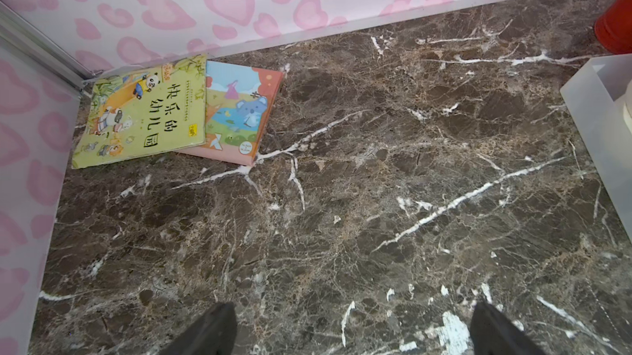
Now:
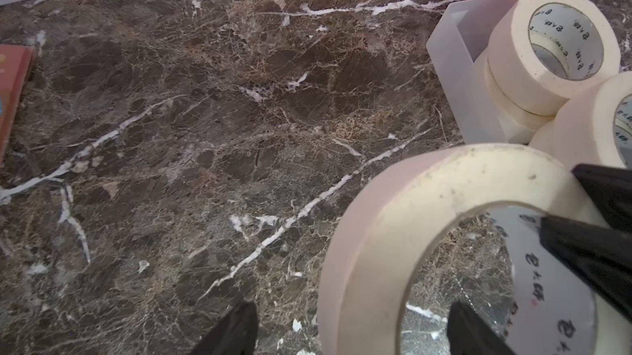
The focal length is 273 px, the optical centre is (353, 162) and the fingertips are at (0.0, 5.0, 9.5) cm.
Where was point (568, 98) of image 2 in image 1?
out of view
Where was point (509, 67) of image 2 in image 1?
out of view
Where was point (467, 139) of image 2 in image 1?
[599, 170]
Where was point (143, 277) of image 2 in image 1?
[336, 227]
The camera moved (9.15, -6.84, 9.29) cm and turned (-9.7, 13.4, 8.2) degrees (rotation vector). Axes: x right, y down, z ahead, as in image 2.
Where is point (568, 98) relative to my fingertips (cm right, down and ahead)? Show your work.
Same point in image 1: out of view, so can't triangulate
Depth by eye ≈ 24.5 cm
Right of the camera ≈ 19.4 cm
Down from the camera ≈ -5.4 cm
From the fingertips = (right, down, depth) − fingertips = (19.4, -5.4, 24.5) − (0.0, 5.0, 9.5) = (19.4, -10.4, 15.0) cm
Between the fingers? no
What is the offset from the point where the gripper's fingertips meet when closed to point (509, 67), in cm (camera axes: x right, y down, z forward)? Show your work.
Same point in image 1: out of view, so can't triangulate
Depth by eye ≈ 25.7 cm
Right of the camera ≈ 14.8 cm
Down from the camera ≈ -8.4 cm
From the fingertips = (right, down, depth) − fingertips = (14.8, -8.4, 25.7) − (0.0, 5.0, 9.5) = (14.8, -13.4, 16.2) cm
Between the fingers? no
